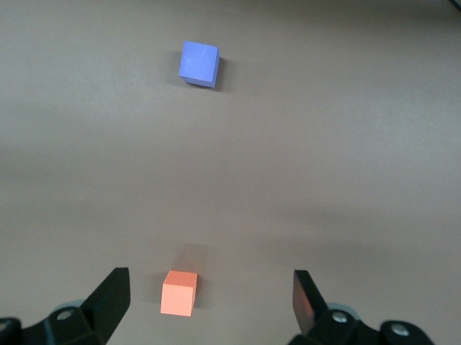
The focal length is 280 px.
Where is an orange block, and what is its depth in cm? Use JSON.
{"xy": [180, 284], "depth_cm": 55.3}
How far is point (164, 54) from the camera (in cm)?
54.1
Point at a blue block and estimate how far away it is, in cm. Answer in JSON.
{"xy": [200, 57], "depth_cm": 48.6}
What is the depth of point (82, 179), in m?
0.574
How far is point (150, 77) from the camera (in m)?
0.547
